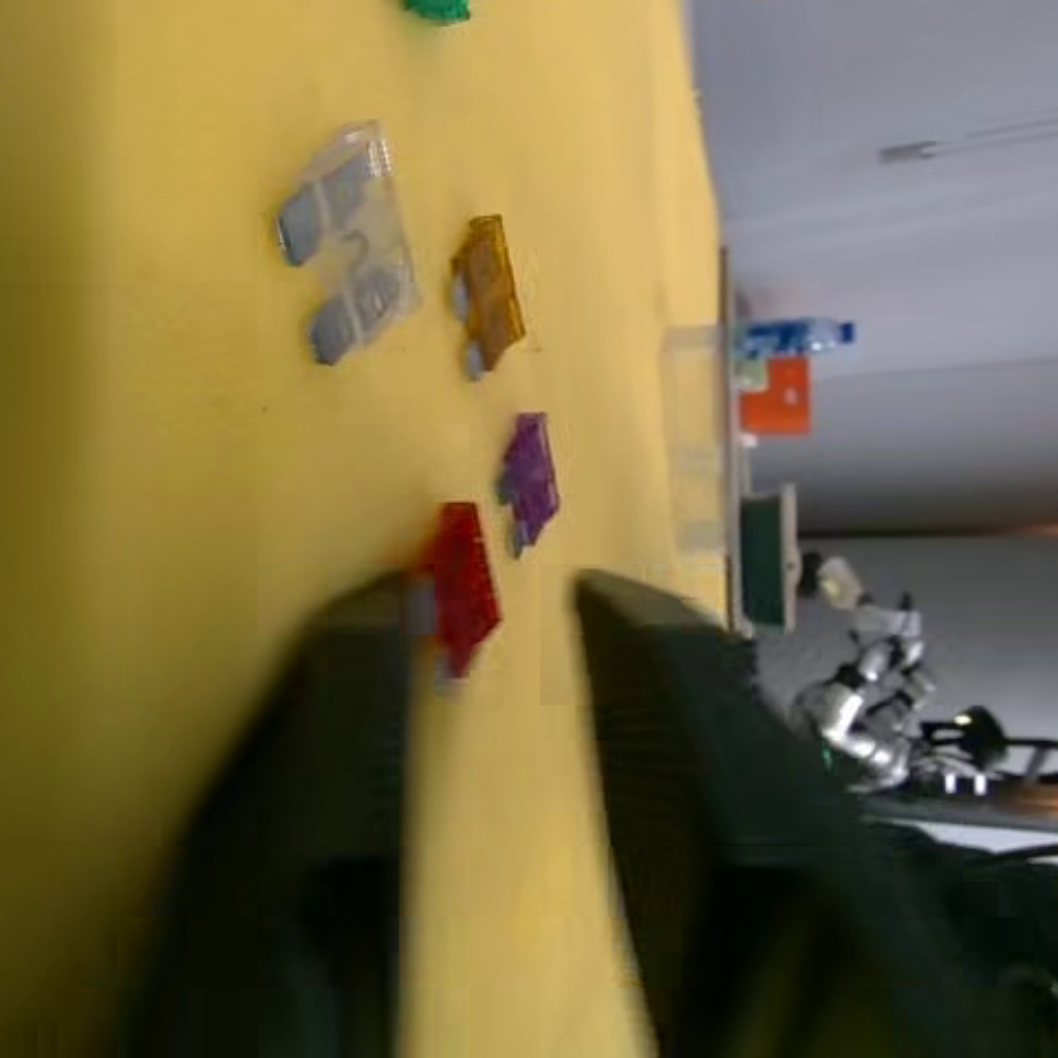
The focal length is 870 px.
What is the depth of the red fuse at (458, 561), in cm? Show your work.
Real size ≈ 1.9 cm
Endpoints: (449, 503), (473, 657)
Apparent size = √((473 - 449)² + (657 - 503)²) = 156 px
Distance = focal length · real size / apparent size = 870 · 1.9 / 156 = 10.6 cm
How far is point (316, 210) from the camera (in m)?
0.080
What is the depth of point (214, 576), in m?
0.069
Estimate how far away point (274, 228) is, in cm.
7.8
